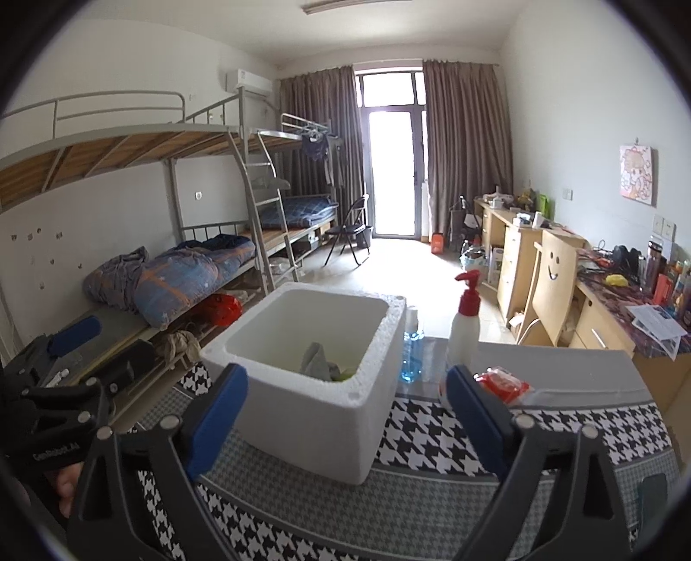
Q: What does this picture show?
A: A dorm-style room with metal bunk beds, desks and a glass door, seen over a table holding a white foam box and some bottles.
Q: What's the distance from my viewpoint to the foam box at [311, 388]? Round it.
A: 19 cm
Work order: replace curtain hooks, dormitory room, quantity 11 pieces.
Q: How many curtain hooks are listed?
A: The work order lists 11 pieces.
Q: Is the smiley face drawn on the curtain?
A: No, on the wooden chair's back.
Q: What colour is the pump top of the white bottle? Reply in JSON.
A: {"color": "red"}
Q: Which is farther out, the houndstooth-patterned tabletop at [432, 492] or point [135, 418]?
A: point [135, 418]
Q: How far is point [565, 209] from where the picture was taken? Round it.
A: 153 cm
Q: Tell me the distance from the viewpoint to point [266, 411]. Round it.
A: 22 cm
